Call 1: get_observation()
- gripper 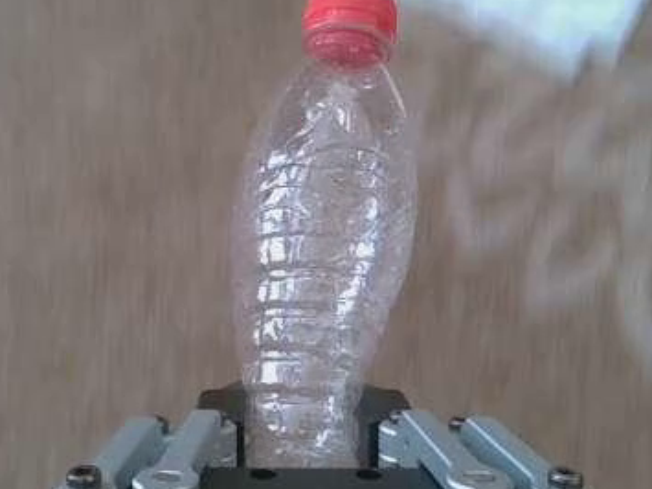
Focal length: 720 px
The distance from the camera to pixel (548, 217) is 33.2 cm.
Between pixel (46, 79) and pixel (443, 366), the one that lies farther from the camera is pixel (46, 79).
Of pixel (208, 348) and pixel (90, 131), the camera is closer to pixel (208, 348).
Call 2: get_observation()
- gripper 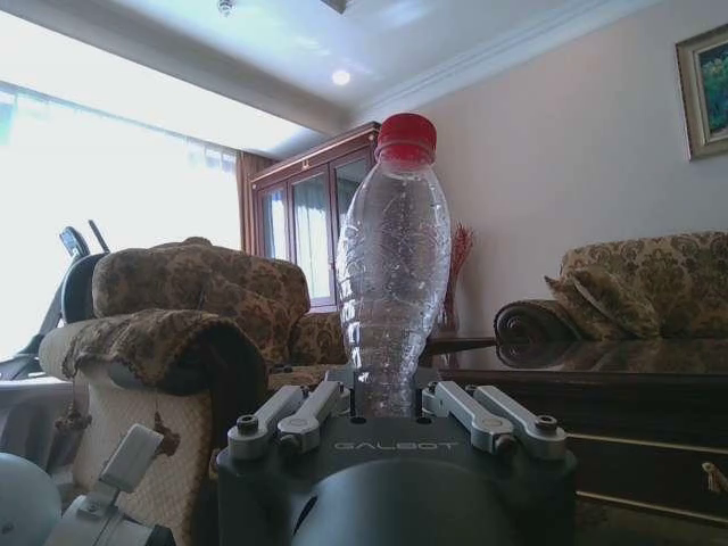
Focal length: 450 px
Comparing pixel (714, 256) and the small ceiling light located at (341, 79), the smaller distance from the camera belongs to pixel (714, 256).
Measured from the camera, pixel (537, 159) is 287.6 cm away.
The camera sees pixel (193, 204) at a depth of 382.7 cm.
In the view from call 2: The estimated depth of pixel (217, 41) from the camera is 295.7 cm.
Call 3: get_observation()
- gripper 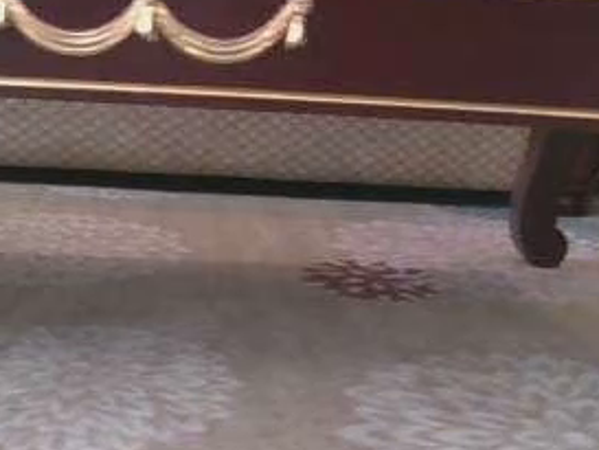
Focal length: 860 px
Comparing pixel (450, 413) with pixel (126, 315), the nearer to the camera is pixel (450, 413).
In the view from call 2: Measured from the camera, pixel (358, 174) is 325.1 cm away.
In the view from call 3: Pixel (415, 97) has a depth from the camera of 68.4 cm.
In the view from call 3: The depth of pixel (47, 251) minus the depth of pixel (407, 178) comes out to -55.9 cm.
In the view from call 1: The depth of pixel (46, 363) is 28.7 cm.
